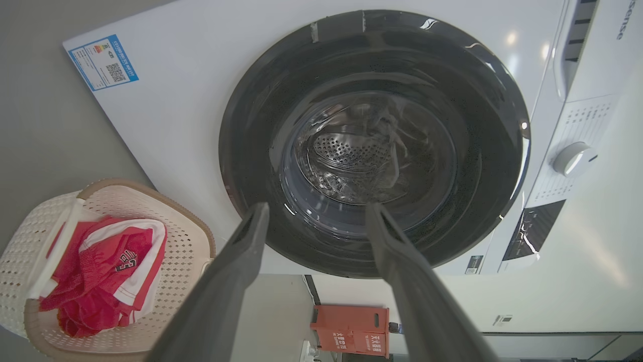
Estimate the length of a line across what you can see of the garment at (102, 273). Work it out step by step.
Physical size ~ 18.5 cm
Edge pixels: (89, 335), (114, 218)
Size in the image = sqrt((114 - 89)**2 + (335 - 218)**2) = 120 px
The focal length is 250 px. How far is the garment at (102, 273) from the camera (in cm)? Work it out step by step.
Distance = focal length * physical size / size in the image = 250 * 18.5 / 120 = 38.5 cm
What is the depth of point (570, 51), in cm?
28.5
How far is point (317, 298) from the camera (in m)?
1.736
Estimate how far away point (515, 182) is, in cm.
35.8
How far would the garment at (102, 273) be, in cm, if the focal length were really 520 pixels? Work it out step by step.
Distance = focal length * physical size / size in the image = 520 * 18.5 / 120 = 80.2 cm
